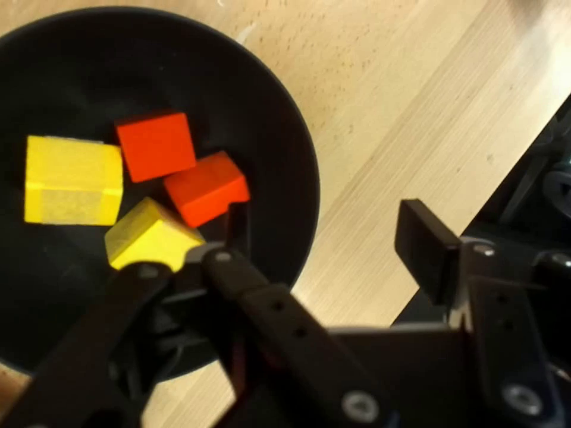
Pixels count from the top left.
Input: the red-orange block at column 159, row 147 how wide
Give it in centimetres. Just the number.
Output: 3.5
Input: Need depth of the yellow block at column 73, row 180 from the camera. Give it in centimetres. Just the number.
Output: 20.1
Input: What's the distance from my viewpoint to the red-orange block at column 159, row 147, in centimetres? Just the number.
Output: 22.3
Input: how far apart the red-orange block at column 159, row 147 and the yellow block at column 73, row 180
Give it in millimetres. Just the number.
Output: 45
